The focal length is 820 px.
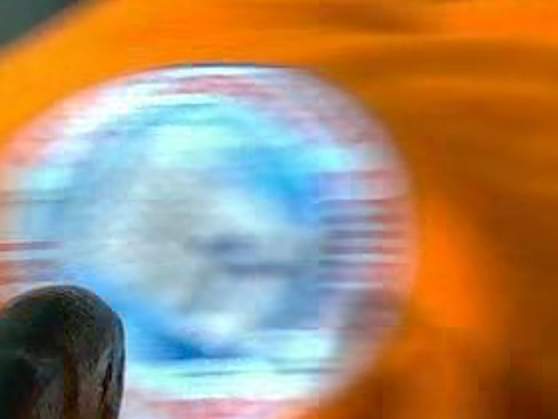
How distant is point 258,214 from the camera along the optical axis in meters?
0.172

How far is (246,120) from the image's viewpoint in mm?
183

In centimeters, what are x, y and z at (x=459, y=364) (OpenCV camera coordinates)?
(3.6, 3.1, 15.7)

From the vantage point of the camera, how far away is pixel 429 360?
15.8 cm

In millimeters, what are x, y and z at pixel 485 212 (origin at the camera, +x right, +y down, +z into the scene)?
(44, 1, 169)

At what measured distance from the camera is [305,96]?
0.184m

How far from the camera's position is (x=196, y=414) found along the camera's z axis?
0.159m

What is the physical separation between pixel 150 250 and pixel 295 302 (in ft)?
0.112

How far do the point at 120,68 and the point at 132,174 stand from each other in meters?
0.036

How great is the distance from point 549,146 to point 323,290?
6.7 cm

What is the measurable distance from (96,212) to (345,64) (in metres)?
0.067

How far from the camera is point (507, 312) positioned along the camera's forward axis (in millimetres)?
159

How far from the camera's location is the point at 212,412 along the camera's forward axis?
159 mm

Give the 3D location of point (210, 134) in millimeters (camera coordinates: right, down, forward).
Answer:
(-15, -16, 182)

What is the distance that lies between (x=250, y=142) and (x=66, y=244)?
1.82 inches

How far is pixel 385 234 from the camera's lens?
167 millimetres

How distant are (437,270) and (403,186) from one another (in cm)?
2.0

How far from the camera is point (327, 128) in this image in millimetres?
179
